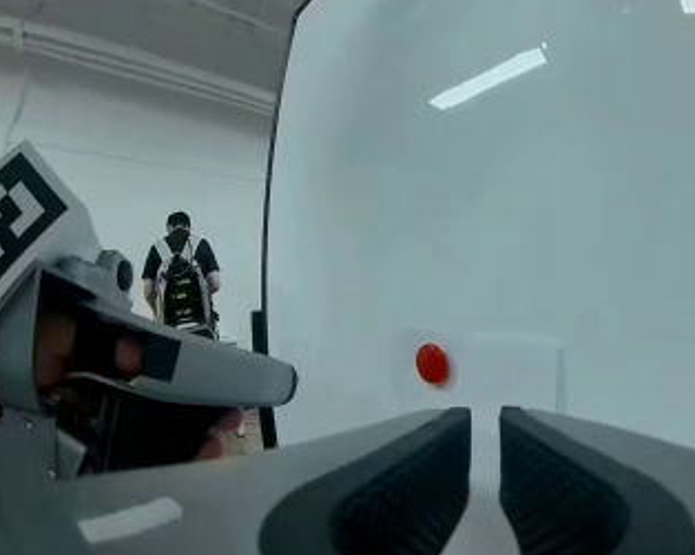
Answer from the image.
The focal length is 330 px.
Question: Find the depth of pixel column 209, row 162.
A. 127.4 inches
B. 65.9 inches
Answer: A.

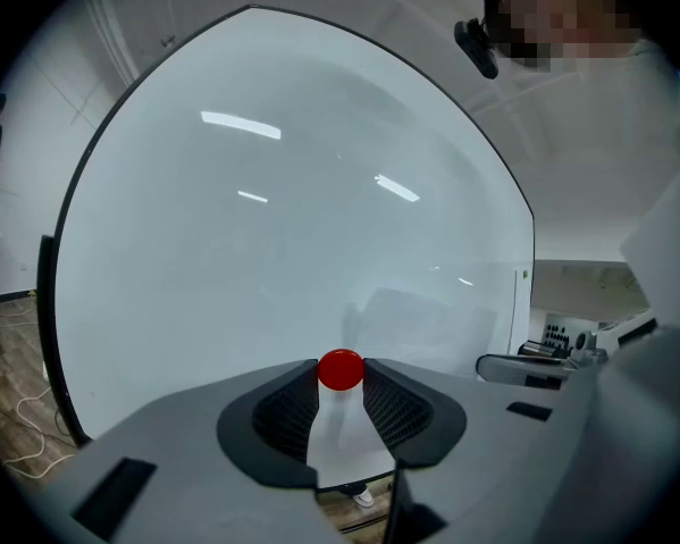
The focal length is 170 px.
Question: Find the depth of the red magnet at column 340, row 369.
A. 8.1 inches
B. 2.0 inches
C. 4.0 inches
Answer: C.

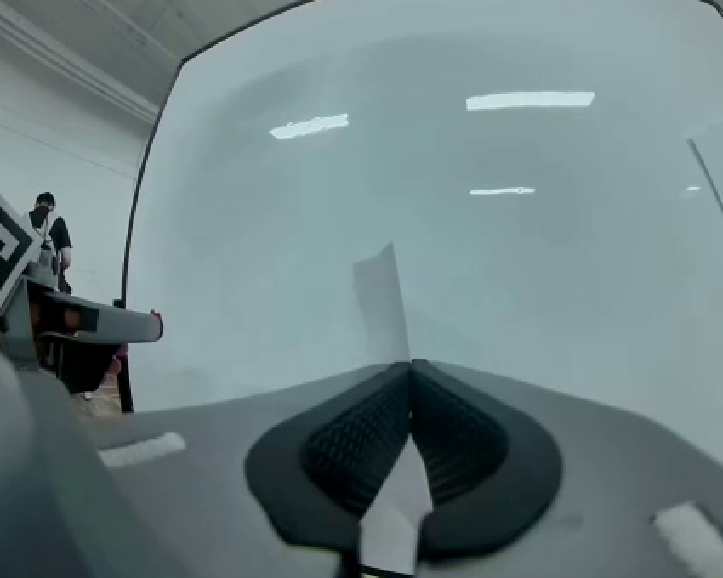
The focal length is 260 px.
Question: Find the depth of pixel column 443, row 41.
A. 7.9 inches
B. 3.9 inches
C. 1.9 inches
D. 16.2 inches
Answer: A.

